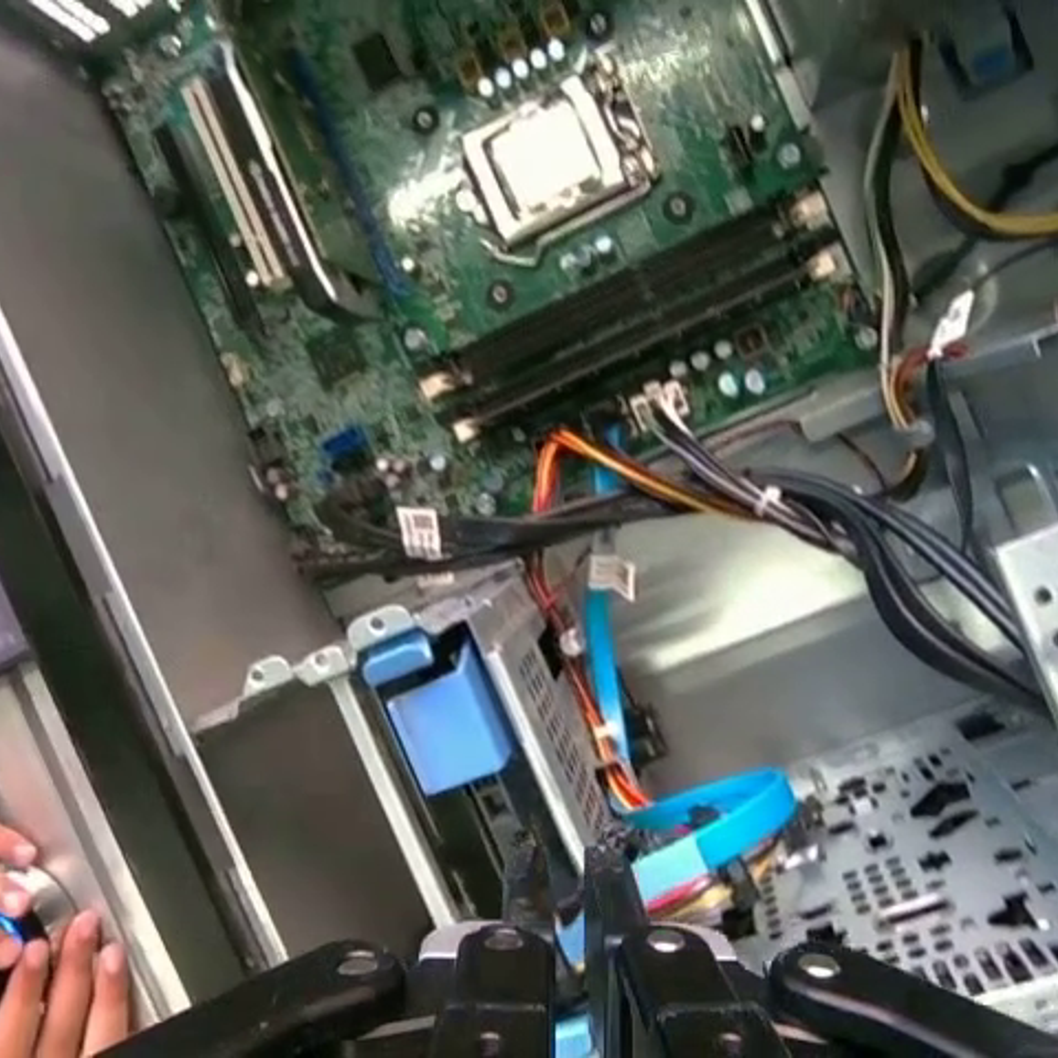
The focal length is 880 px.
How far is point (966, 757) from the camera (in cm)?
32.0
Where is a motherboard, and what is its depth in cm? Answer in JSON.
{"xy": [468, 225], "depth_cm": 34.2}
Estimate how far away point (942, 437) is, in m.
0.258
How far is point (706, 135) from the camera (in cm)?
32.2
